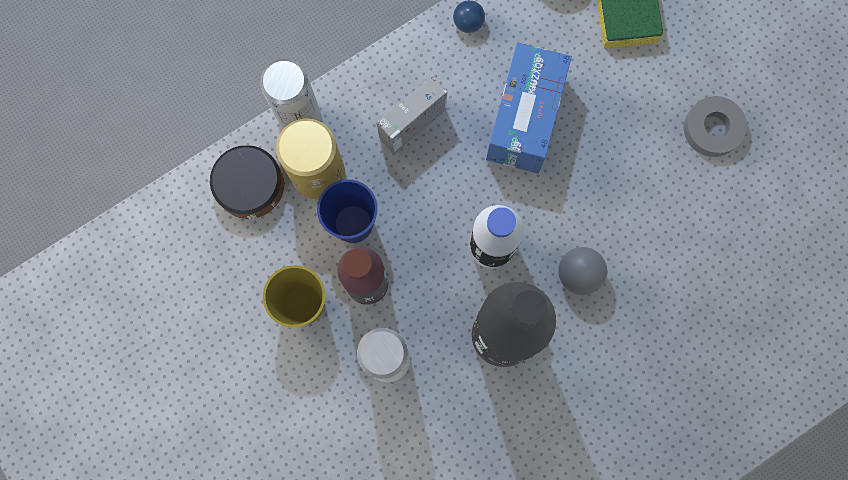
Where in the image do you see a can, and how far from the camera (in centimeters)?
(247, 182), 111.0 centimeters

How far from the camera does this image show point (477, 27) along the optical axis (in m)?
1.15

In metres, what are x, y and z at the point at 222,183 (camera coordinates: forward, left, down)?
(1.110, 0.239, -0.067)

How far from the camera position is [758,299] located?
111.6 cm

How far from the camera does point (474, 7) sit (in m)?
1.14

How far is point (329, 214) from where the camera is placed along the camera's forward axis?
110.0 centimetres

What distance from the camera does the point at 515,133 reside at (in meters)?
1.08

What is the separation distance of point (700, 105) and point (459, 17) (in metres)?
0.31

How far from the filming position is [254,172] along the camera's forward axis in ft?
3.65

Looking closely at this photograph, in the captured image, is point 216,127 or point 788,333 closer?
point 788,333

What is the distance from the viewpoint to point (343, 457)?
108.6 cm

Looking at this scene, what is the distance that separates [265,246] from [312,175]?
0.488 feet

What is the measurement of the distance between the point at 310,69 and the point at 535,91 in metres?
1.11

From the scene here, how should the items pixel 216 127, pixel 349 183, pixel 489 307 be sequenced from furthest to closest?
pixel 216 127, pixel 349 183, pixel 489 307

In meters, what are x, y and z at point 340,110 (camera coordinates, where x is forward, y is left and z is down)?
(1.162, 0.104, -0.161)

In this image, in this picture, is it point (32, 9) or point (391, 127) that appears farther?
point (32, 9)

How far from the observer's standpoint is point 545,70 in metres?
1.09

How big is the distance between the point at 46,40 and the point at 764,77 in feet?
5.33
